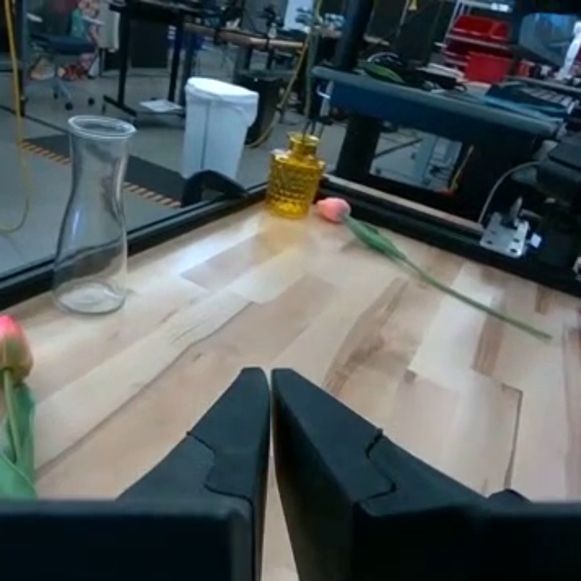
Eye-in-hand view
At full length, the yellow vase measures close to 10.7 centimetres.
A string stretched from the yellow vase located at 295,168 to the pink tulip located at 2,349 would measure 45.9 centimetres.
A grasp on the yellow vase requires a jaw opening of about 6.3 centimetres.
